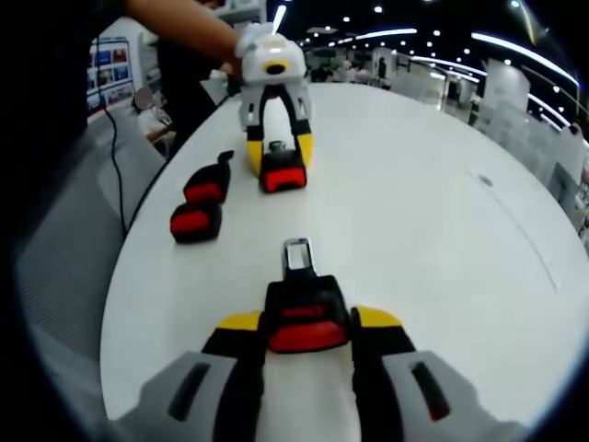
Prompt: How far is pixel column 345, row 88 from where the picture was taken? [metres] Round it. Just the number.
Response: 0.95

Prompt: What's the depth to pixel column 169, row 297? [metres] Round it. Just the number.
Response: 0.13

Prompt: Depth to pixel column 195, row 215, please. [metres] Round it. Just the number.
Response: 0.16

